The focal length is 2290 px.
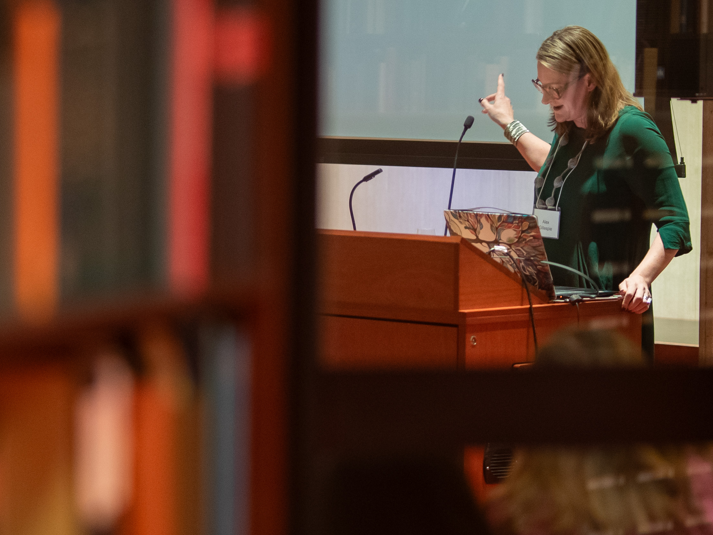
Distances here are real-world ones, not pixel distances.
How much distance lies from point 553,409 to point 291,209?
1.74 feet

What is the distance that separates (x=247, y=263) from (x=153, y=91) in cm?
35

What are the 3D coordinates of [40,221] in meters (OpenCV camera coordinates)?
(-0.29, -0.04, 2.11)

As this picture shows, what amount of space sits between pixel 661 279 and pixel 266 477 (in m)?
1.90

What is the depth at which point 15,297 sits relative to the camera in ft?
6.80

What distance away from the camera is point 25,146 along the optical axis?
6.83 ft

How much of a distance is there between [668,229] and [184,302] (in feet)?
7.33

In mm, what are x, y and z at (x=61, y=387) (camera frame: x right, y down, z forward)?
(-274, 112, 2137)

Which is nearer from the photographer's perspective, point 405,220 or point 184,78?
point 184,78

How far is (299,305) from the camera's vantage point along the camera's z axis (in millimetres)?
3343

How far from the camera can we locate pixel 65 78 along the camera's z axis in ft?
7.10

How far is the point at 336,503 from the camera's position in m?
3.52

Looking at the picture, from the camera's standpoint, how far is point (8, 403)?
211 centimetres

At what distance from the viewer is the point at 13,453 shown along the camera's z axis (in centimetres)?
208

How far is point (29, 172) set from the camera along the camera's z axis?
209 cm

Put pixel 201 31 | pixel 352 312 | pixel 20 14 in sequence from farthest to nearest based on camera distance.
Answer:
pixel 352 312
pixel 201 31
pixel 20 14

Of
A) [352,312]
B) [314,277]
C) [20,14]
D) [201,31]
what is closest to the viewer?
[20,14]

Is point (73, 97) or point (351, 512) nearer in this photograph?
point (73, 97)

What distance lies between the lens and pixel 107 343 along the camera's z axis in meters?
2.59

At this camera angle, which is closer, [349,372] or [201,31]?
[201,31]

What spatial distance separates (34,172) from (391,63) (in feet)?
7.88

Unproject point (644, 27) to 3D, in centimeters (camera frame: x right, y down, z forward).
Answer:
(55, -46, 435)

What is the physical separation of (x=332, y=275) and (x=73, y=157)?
7.64 ft
